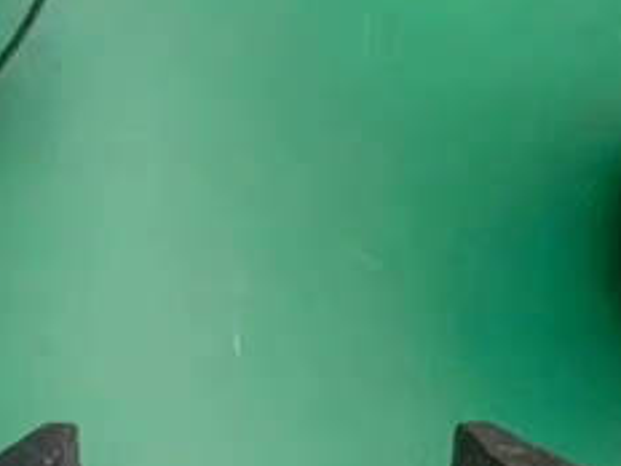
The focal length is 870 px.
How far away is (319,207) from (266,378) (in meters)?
0.071

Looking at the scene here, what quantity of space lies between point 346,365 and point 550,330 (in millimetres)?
90

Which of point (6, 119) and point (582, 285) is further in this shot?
point (582, 285)

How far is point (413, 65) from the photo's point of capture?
0.377 meters

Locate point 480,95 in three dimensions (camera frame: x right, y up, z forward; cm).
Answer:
(6.9, 5.6, 38.4)

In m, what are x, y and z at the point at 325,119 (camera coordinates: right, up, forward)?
(0.004, 0.044, 0.354)

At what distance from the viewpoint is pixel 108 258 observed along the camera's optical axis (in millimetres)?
303

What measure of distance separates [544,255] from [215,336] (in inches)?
5.68

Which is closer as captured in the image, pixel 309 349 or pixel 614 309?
pixel 309 349

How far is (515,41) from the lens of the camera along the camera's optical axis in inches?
15.79

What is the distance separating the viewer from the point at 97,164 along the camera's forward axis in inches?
12.31

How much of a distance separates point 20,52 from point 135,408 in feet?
0.452

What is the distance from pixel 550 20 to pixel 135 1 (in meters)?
0.186

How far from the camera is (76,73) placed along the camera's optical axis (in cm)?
32.1

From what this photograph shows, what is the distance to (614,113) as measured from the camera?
1.336 ft

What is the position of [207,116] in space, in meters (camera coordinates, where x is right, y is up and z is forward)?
(-0.040, 0.044, 0.335)

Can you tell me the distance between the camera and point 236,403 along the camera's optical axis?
30.3cm

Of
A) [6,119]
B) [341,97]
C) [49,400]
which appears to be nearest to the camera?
[49,400]

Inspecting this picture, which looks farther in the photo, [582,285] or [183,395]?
[582,285]

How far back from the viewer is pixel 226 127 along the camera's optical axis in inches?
13.25

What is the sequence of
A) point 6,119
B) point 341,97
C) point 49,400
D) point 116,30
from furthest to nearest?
point 341,97 > point 116,30 > point 6,119 > point 49,400

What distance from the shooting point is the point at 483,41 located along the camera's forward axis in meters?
0.394
